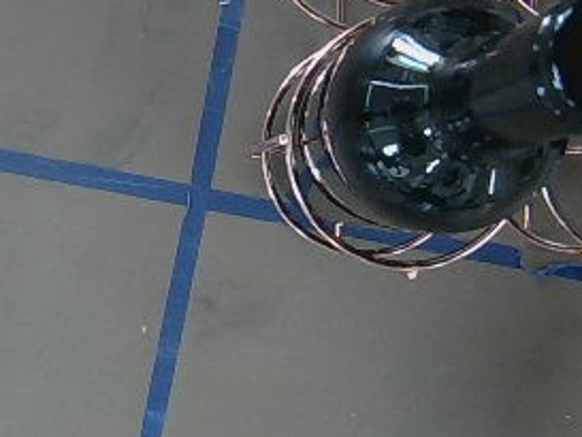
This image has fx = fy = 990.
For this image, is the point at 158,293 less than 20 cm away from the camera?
nope
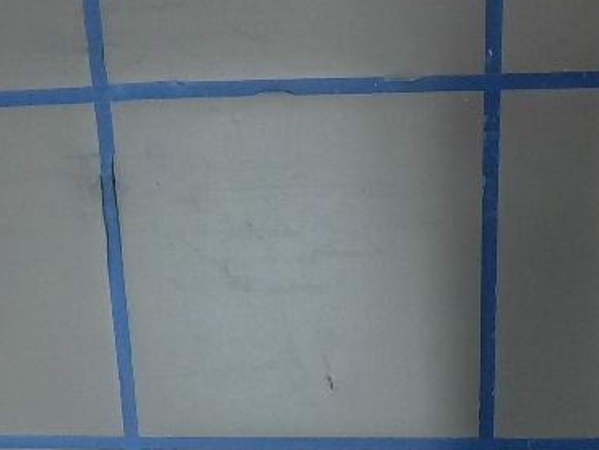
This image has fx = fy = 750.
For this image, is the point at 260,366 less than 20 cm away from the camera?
nope
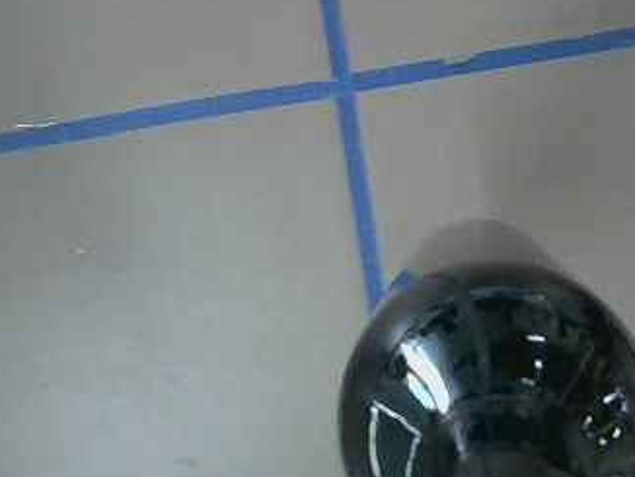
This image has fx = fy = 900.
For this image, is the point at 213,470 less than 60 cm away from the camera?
yep
